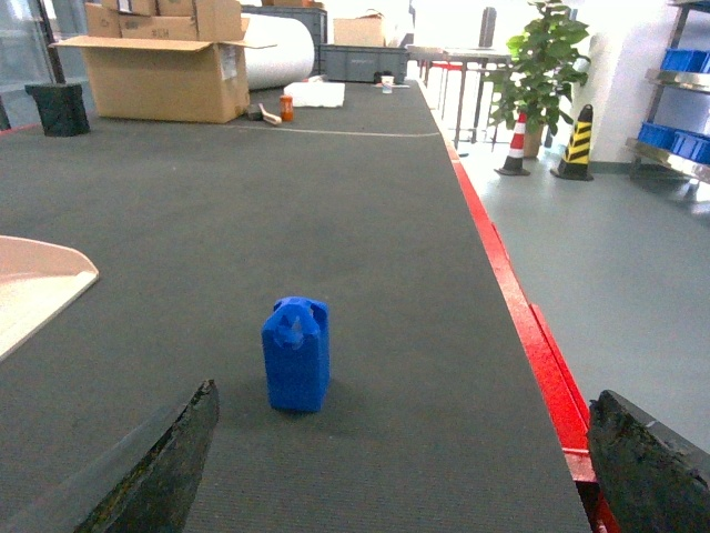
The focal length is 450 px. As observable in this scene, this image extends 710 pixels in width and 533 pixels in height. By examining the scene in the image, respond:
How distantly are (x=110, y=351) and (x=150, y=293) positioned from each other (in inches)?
4.48

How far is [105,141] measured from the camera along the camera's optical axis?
122.9 centimetres

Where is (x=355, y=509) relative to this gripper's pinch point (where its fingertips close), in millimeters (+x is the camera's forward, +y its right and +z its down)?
(194, -14, 133)

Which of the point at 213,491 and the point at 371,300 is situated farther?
the point at 371,300

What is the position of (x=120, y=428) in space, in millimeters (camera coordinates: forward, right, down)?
(351, -193, 121)

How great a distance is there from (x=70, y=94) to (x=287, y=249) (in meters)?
1.049

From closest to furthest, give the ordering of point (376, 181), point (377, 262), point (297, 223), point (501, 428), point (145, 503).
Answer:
point (145, 503)
point (501, 428)
point (377, 262)
point (297, 223)
point (376, 181)

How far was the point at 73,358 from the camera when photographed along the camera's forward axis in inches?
16.78

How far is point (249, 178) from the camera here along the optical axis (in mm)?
965

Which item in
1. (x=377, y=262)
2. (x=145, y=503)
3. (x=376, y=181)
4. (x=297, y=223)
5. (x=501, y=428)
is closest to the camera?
(x=145, y=503)

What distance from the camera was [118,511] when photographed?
0.211ft

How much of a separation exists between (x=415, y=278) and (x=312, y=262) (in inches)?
5.73

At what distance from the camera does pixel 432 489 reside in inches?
12.15

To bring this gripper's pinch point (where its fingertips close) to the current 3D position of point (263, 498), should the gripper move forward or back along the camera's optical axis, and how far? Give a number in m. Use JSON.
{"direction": "forward", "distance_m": 0.199}

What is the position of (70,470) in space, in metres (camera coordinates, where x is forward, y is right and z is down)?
(0.316, -0.209, 0.139)

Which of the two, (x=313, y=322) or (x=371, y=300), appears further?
(x=371, y=300)

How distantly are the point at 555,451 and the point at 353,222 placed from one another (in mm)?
511

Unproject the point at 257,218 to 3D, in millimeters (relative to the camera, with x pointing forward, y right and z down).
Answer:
(773, -183, -100)

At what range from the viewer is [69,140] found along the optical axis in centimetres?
123.3

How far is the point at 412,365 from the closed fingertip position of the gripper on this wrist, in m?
0.334

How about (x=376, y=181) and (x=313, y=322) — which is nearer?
(x=313, y=322)

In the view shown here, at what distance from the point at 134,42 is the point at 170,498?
1.610 m

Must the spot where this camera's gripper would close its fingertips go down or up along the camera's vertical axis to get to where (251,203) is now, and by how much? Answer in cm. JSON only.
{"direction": "up", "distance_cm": 15.8}

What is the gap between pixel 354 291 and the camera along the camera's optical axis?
1.819 ft

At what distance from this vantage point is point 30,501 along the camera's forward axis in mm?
295

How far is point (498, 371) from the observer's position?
1.392 feet

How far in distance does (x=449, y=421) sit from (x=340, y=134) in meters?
1.177
